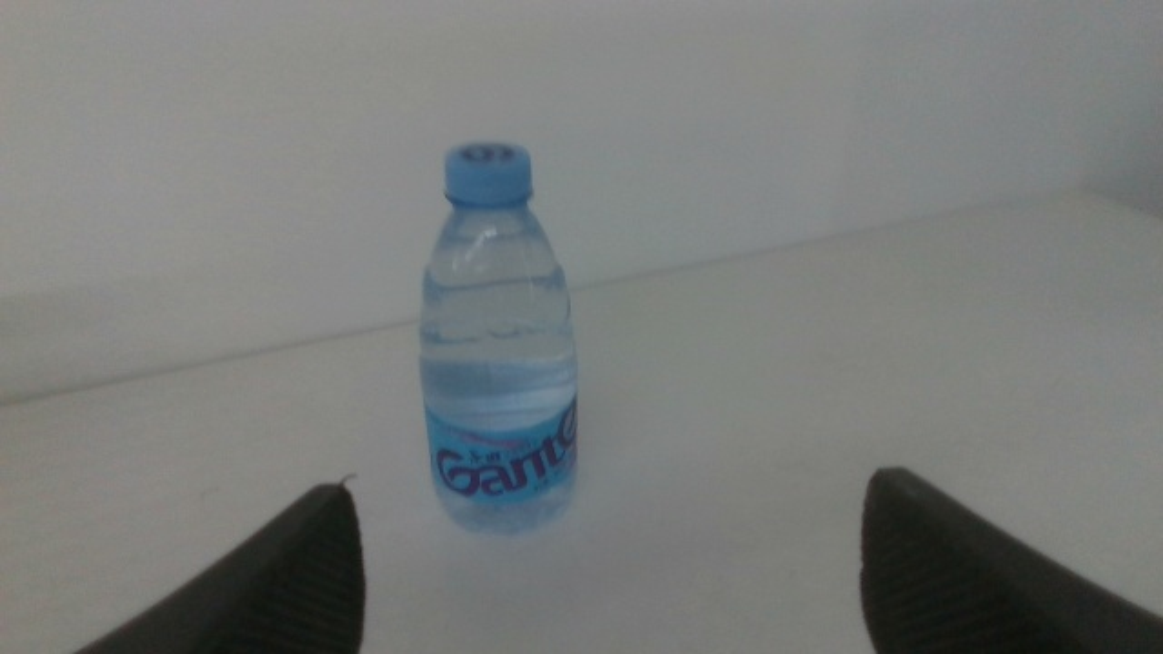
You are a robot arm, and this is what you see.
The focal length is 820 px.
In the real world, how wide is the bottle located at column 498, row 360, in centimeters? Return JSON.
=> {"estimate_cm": 5.8}
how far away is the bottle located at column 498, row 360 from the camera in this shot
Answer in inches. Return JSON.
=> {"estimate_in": 12.1}
